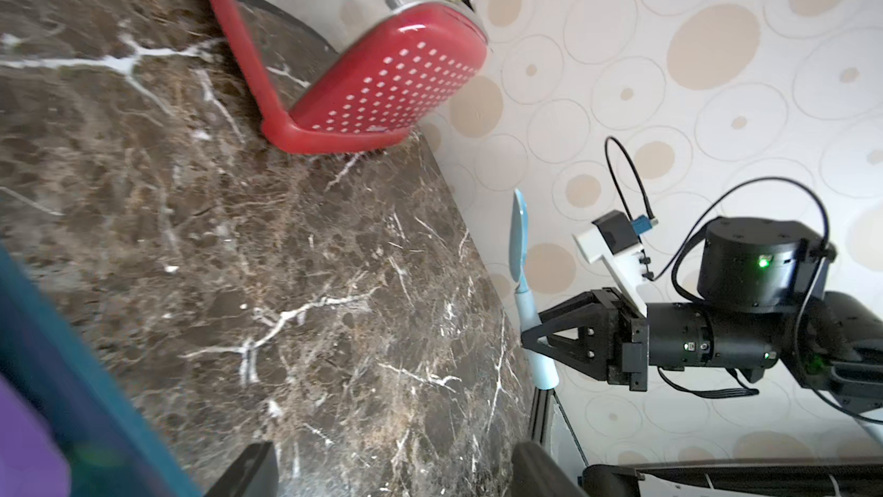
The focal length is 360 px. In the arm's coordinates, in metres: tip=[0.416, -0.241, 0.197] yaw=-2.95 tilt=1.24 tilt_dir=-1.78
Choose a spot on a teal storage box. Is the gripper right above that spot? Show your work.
Teal storage box: pixel (1, 304)
Spot straight below the gripper: (200, 481)
Error right in the image ≈ -0.087 m
Error up in the image ≈ 0.050 m
Image right, in the arm's axes = (cos(yaw), sin(yaw)) = (cos(-2.95), sin(-2.95)) = (-0.982, -0.190)
Image up, in the arm's axes = (-sin(yaw), cos(yaw)) = (0.190, -0.982)
Move = error right * image right + error up * image up = -0.087 * (-0.982, -0.190) + 0.050 * (0.190, -0.982) = (0.095, -0.033) m
Target = tip + move = (0.416, -0.241) + (0.095, -0.033) = (0.511, -0.274) m
Distance to move = sqrt(0.095^2 + (-0.033)^2) = 0.101 m
Lined up (within 0.02 m)? 0.101 >= 0.02, so no
